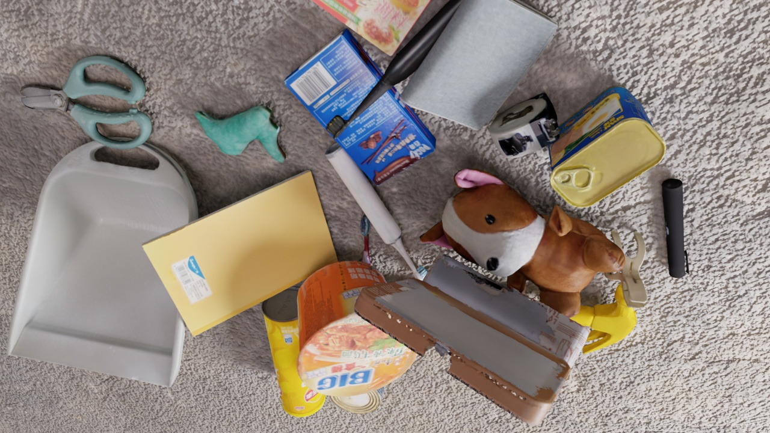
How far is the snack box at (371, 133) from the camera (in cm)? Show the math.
Edges: (314, 54), (407, 167)
Real span across the line of sight ≈ 15.8 cm
Span in pixels = sqrt((407 - 314)^2 + (167 - 54)^2) = 146 px
Focal length ≈ 550 px
Distance = focal length * real span / span in pixels = 550 * 15.8 / 146 = 59.5 cm
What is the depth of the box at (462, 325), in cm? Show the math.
Edges: (363, 288), (558, 393)
Real span across the line of sight ≈ 22.0 cm
Span in pixels = sqrt((558 - 363)^2 + (393 - 288)^2) = 221 px
Distance = focal length * real span / span in pixels = 550 * 22.0 / 221 = 54.8 cm
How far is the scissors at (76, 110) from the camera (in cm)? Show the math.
Edges: (23, 86), (140, 145)
Real span across the line of sight ≈ 15.6 cm
Span in pixels = sqrt((140 - 23)^2 + (145 - 86)^2) = 131 px
Distance = focal length * real span / span in pixels = 550 * 15.6 / 131 = 65.5 cm
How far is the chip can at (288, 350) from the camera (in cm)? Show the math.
Edges: (278, 293), (307, 415)
Real span across the line of sight ≈ 18.8 cm
Span in pixels = sqrt((307 - 278)^2 + (415 - 293)^2) = 125 px
Distance = focal length * real span / span in pixels = 550 * 18.8 / 125 = 82.7 cm
